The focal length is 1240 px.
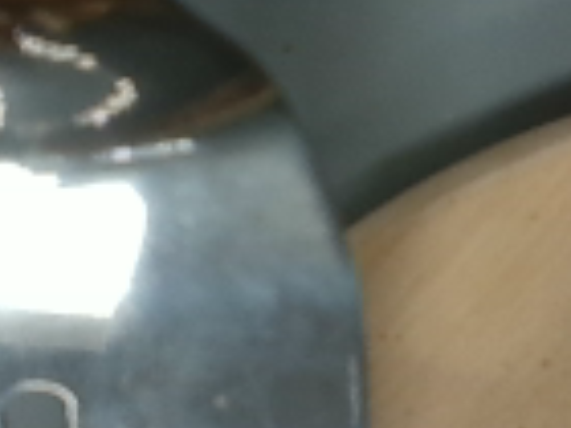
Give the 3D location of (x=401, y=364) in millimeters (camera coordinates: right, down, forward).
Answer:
(12, 16, 131)

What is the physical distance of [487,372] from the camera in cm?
13.3

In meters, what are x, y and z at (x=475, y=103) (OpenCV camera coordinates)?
(0.022, -0.013, 0.145)

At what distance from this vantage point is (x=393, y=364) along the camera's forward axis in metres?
0.131

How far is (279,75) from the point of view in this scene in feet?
0.460

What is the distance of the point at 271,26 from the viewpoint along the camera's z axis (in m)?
0.139

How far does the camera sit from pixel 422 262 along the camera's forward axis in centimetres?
12.9

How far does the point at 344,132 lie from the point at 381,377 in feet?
0.095

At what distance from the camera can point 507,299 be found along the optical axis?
132mm

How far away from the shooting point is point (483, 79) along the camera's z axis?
0.144m

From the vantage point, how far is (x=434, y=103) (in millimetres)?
144

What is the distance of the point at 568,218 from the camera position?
0.131 meters

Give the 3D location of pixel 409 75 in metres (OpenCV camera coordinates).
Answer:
(0.014, -0.016, 0.143)
